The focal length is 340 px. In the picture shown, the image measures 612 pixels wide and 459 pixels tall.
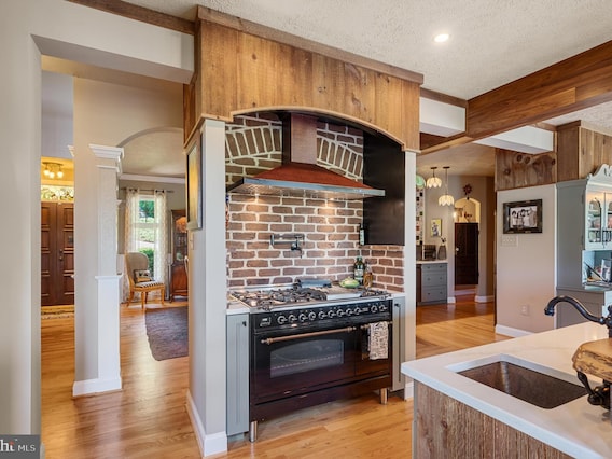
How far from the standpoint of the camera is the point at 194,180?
2426 millimetres

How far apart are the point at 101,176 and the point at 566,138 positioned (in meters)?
5.03

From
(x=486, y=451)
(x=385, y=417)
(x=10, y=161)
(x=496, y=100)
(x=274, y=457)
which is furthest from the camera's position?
(x=496, y=100)

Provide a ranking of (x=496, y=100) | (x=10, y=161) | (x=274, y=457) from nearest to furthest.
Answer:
(x=10, y=161) → (x=274, y=457) → (x=496, y=100)

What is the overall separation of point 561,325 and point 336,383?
3.14 m

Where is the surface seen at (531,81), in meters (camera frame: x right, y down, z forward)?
(1.88, -1.23, 2.85)

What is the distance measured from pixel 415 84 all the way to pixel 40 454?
3387 mm

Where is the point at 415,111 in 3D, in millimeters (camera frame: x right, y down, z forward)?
(937, -1011, 2941)

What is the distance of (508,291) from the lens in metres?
4.68

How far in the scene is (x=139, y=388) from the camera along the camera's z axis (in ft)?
10.2

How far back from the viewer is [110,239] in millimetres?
3118

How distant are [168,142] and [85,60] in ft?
10.0

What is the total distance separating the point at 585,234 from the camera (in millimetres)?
3899

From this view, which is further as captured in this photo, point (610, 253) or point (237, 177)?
point (610, 253)

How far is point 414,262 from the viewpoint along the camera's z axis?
9.69 feet

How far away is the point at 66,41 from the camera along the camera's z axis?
1927 mm

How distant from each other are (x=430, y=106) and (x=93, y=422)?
379 centimetres

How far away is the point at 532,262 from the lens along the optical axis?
4378 millimetres

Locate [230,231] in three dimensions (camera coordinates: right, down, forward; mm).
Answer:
(-599, 12, 2729)

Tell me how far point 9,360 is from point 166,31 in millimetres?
2027

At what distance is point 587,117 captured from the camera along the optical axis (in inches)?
150

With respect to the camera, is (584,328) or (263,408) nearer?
(584,328)

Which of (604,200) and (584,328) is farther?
(604,200)
